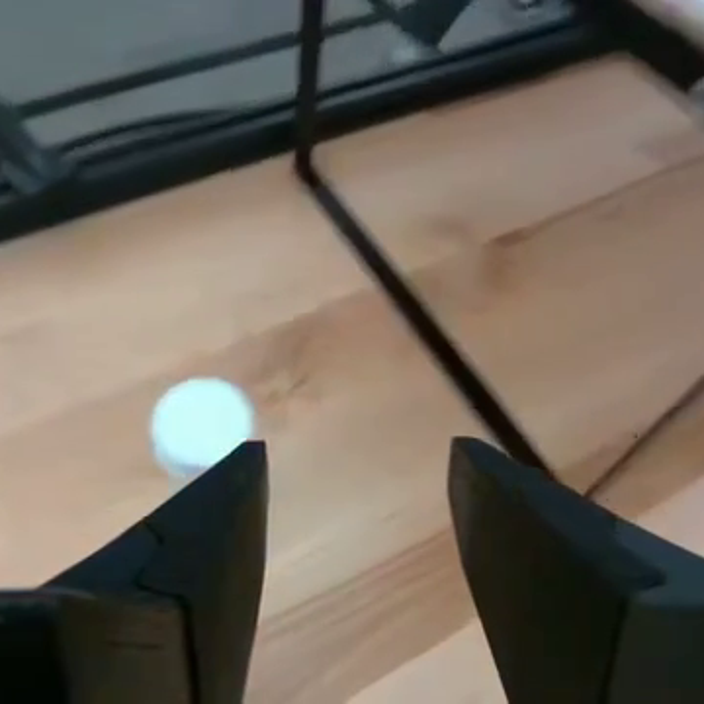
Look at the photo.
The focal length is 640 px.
Query: What's the z-distance of the white-capped bottle from the camera?
A) 23.1 cm B) 41.5 cm C) 12.8 cm
Result: A
Query: What's the z-distance of the black shelf leg from the camera?
A) 12.4 cm B) 26.4 cm
Result: B
Query: My fingers vs the black shelf leg: how far apart, left to right?
A) 4.0 cm right B) 4.0 cm left
Result: A
